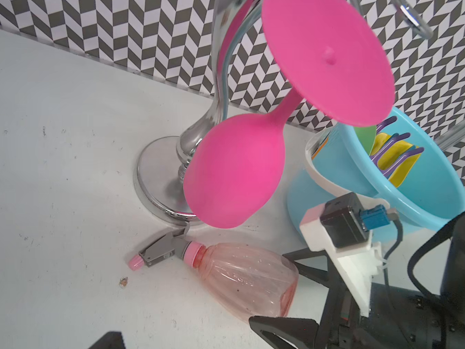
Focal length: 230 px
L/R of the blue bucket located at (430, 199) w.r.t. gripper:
right
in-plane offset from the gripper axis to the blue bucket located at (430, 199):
12.7 inches right; 2.8 inches down
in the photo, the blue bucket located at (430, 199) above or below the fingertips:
above
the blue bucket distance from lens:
13.8 inches
